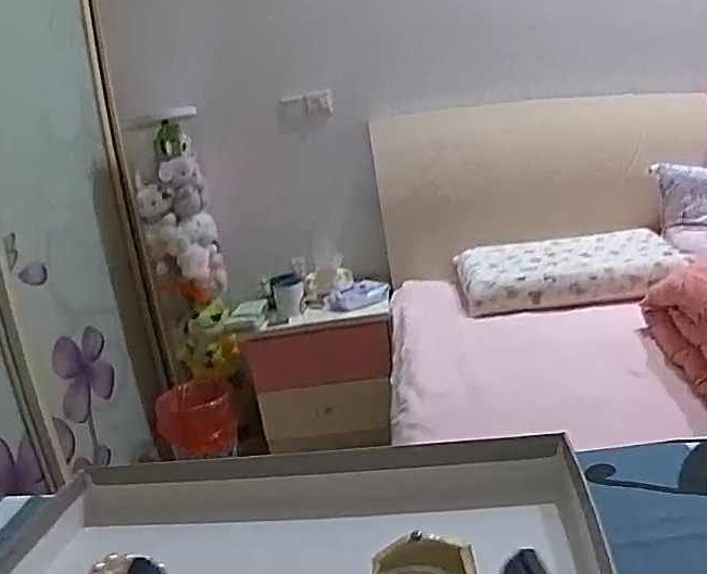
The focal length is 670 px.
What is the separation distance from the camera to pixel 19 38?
169.6cm

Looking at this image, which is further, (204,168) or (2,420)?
(204,168)

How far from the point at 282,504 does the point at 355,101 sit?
1945 millimetres

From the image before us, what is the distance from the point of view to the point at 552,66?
2.108m

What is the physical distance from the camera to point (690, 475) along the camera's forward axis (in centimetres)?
36.4

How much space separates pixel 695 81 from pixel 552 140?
0.605m

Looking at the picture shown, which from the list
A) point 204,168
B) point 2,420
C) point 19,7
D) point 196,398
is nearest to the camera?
point 2,420

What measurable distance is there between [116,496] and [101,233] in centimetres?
182.0

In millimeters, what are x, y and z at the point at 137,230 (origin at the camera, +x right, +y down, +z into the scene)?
(-758, -215, 2290)

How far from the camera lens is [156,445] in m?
2.241

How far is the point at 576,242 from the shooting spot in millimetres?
2025

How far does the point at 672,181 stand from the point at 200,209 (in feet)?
5.017

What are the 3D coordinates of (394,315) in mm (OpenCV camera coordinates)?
(122, 83, 1995)

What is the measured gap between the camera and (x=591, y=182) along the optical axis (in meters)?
2.100

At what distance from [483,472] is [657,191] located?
6.457ft

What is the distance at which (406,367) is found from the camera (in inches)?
60.35

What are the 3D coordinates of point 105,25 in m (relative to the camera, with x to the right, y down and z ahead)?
(-0.875, -0.979, 2.196)

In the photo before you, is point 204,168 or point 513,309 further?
point 204,168

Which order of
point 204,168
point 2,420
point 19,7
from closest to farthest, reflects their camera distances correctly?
point 2,420 → point 19,7 → point 204,168

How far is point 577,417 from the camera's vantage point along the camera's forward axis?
114.7 centimetres

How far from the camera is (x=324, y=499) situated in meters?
0.397

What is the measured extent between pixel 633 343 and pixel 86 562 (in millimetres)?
1340
